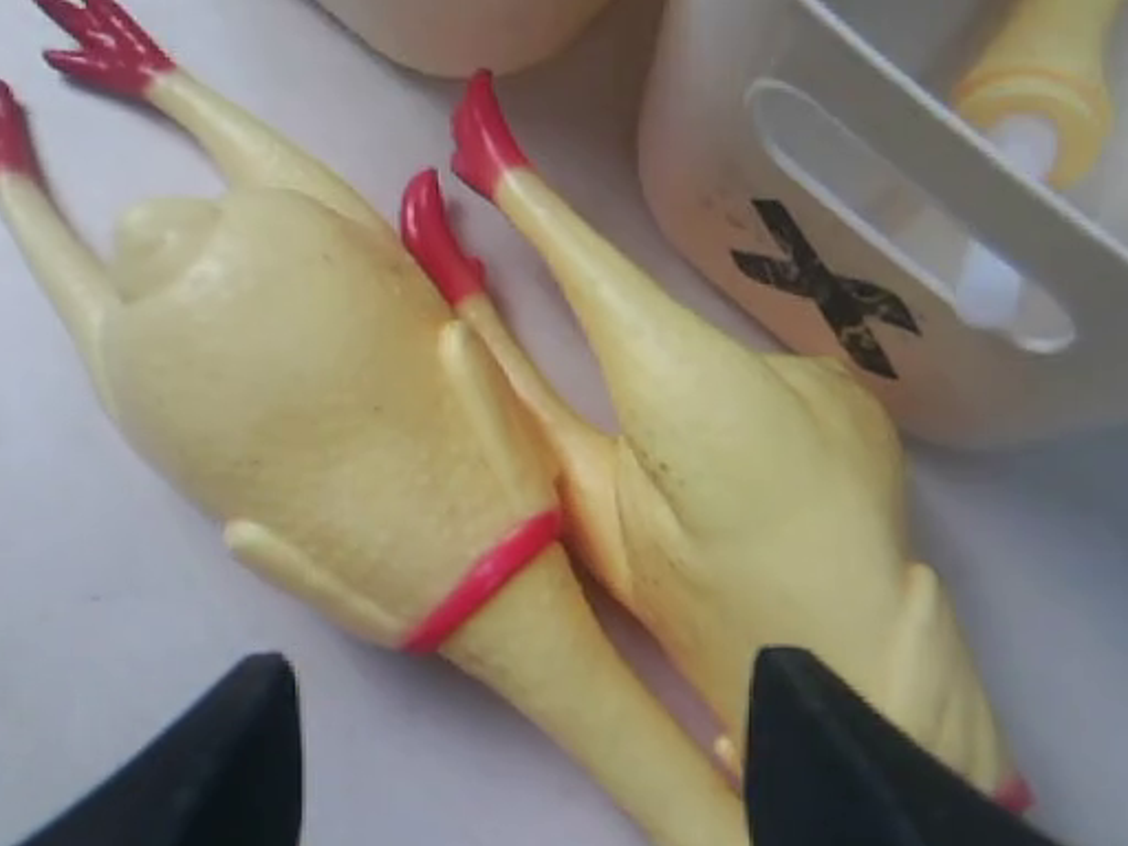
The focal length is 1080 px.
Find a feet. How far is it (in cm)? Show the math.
Location: (120, 60)
Opposite edges: (64, 71), (125, 10)
Apparent size = √((125 − 64)² + (71 − 10)²) = 86 px
Physical size ≈ 2.7 cm
Distance = focal length × physical size / apparent size = 1080 × 2.7 / 86 = 33.9 cm
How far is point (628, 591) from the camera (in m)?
0.279
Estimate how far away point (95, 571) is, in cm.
30.7
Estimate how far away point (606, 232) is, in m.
0.333
